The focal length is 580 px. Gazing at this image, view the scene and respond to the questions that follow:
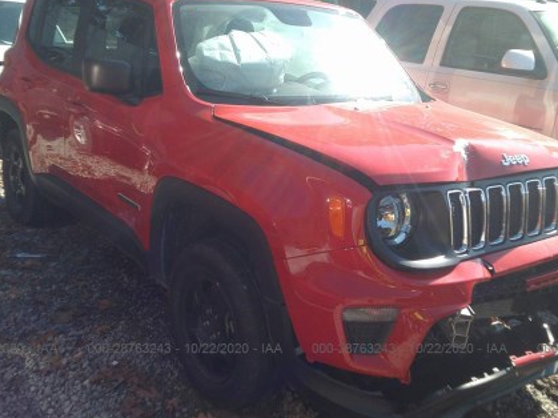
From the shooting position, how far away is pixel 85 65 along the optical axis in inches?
120

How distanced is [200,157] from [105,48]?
144 centimetres

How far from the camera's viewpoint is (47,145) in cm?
413

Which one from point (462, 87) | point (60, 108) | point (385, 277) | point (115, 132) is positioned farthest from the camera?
point (462, 87)

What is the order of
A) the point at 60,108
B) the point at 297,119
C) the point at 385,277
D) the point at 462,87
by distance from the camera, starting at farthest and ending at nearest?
the point at 462,87 → the point at 60,108 → the point at 297,119 → the point at 385,277

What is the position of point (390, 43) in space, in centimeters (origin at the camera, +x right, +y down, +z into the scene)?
(119, -177, 604)

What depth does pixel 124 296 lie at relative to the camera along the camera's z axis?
3854 millimetres

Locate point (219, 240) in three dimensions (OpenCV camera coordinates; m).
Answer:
(-0.26, 0.14, 2.58)

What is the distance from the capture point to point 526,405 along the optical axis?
9.51 ft

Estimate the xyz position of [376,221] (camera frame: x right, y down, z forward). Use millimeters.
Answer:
(352, 45, 2078)

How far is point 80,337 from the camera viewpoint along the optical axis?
11.1 feet

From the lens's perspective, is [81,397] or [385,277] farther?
[81,397]

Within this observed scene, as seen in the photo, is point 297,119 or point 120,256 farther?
point 120,256

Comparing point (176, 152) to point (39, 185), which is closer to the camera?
point (176, 152)

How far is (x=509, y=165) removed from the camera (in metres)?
2.43

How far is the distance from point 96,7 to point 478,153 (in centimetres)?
267

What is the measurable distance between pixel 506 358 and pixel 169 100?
1.96 meters

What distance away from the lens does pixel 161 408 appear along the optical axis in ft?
9.25

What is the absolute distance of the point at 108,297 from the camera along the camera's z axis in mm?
3837

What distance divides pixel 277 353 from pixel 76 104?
7.23ft

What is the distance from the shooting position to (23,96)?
14.4 ft

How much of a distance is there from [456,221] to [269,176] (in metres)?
0.75

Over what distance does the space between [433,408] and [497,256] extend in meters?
0.66
